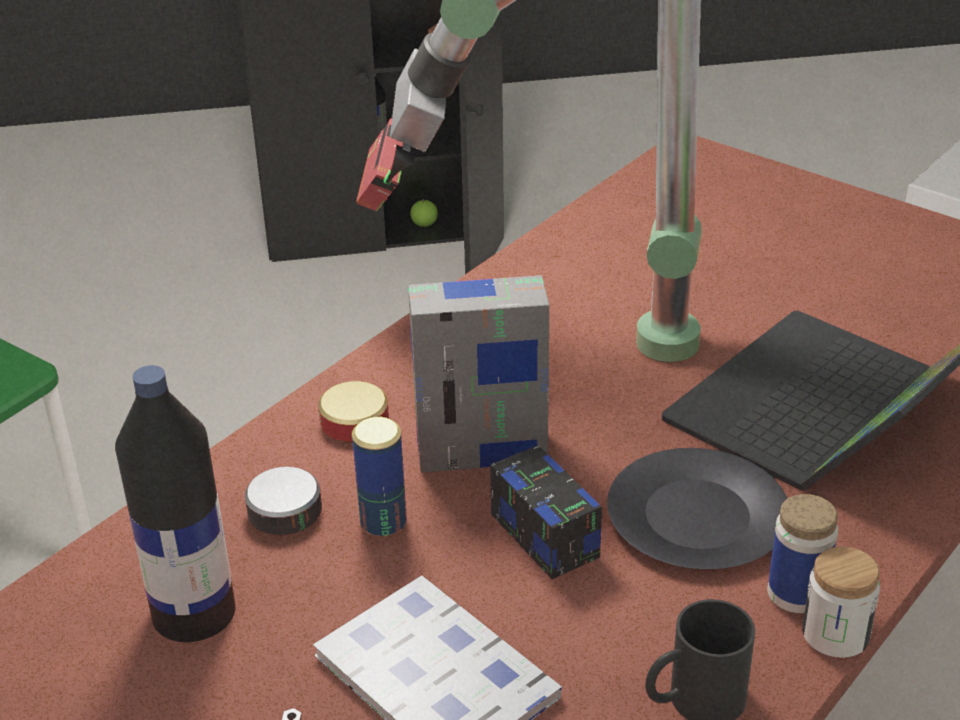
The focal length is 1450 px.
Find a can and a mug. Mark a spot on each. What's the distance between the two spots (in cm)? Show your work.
Can: at (283, 501), depth ≈ 161.5 cm
Mug: at (704, 673), depth ≈ 135.1 cm
Gap in the image plane ≈ 45.0 cm
Depth gap = 161.5 − 135.1 = 26.4 cm
Straight-line distance = √(gap in the image plane² + depth gap²) = √(45.0² + 26.4²) = 52.2 cm
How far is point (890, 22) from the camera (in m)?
4.55
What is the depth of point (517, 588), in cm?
154.6
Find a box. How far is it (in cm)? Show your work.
Position in the image: (479, 370)
Edge pixels: (413, 377), (548, 370)
Span in pixels = √((548 − 413)² + (377 − 370)²) = 135 px
Real span ≈ 15.3 cm
Depth = focal length × real span ÷ span in pixels = 1450 × 15.3 ÷ 135 = 164.3 cm
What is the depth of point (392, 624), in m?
1.48
